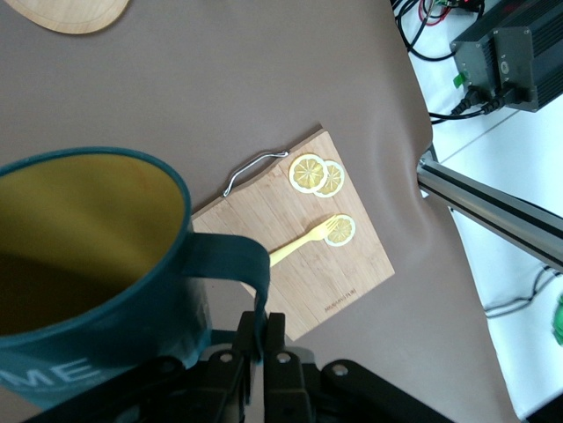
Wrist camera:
Operator: Does the cup seen at (x=84, y=263) fall at a range of less than 30 centimeters from the camera? (Y/N)
Robot: Y.
Operator: Camera distance of the point at (x=61, y=136)?
Robot: 40 centimeters.
Operator: What's the z-distance of the point at (x=304, y=367) from the camera?
Robot: 12 centimeters.
